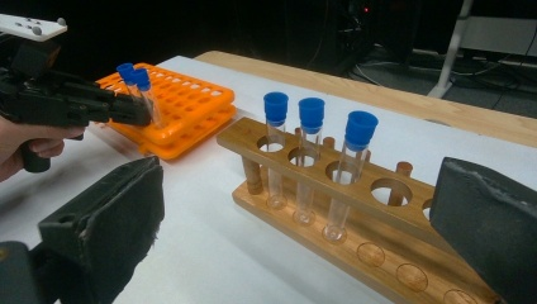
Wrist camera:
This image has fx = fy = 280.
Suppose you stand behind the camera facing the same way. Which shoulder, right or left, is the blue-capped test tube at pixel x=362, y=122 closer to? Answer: right
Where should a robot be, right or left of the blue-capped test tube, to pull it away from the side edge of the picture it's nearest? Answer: left
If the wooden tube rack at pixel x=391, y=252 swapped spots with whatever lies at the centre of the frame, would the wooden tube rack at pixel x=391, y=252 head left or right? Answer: left
